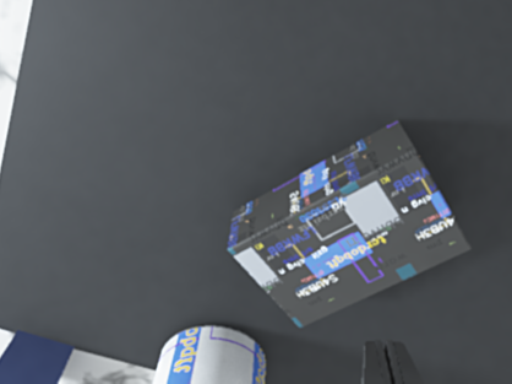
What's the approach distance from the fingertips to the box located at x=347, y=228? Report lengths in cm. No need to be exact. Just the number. 8
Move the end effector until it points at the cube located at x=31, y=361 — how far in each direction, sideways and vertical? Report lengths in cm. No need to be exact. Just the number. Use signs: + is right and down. (-18, +12)
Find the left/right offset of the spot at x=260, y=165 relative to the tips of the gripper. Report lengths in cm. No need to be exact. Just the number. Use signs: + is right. -4
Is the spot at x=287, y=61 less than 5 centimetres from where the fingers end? no
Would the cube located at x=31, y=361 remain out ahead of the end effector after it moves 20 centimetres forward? no
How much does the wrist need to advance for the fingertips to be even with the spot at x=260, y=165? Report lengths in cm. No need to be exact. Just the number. 11
